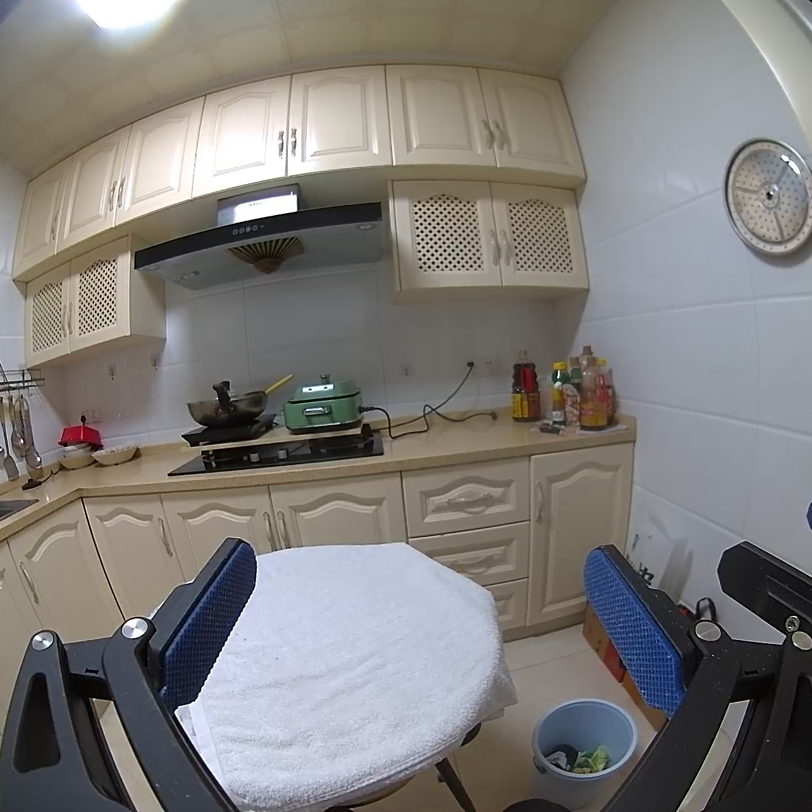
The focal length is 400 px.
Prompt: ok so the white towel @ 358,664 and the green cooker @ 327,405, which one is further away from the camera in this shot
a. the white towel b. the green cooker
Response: b. the green cooker

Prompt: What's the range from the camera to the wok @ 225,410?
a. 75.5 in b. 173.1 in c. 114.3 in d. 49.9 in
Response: d. 49.9 in

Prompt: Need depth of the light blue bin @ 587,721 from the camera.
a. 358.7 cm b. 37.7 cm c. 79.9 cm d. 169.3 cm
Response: c. 79.9 cm

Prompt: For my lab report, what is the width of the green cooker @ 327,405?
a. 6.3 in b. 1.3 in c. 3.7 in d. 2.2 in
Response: a. 6.3 in

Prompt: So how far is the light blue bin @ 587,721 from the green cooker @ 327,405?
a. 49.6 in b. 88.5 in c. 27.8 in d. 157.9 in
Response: a. 49.6 in

